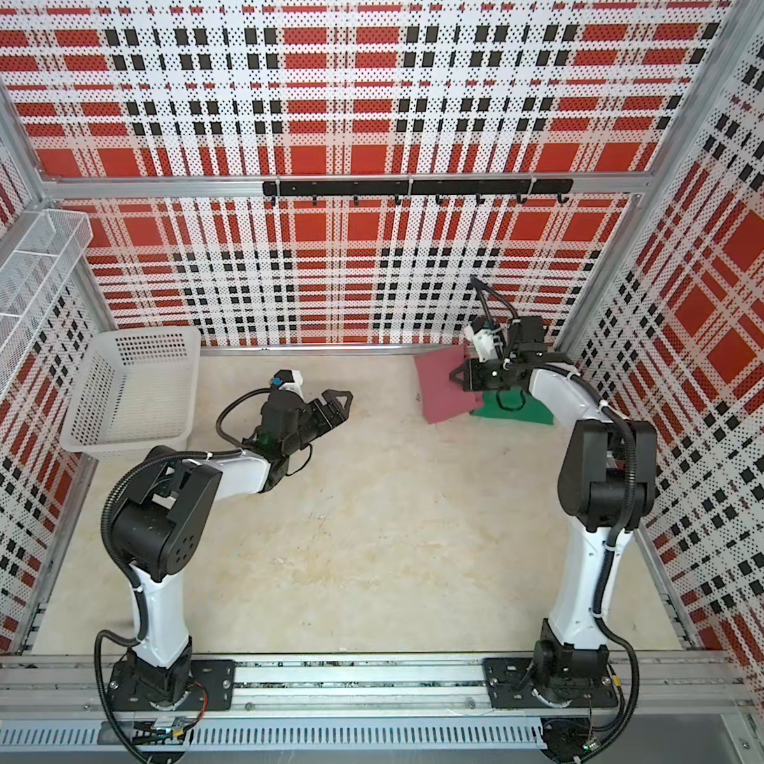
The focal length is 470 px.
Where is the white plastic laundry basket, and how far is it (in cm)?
(135, 388), 115.9 cm
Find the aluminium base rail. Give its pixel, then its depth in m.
(78, 684), 0.764 m
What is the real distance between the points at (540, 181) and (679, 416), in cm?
51.3
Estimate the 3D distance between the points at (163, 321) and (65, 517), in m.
0.52
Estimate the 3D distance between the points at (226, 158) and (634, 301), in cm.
89.0
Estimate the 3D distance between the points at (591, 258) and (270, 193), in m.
0.74
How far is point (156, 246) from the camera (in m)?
1.05
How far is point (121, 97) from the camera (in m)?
0.80
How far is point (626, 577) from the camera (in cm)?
87.1
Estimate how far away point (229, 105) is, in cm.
81.4
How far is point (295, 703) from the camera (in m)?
0.74
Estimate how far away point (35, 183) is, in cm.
88.8
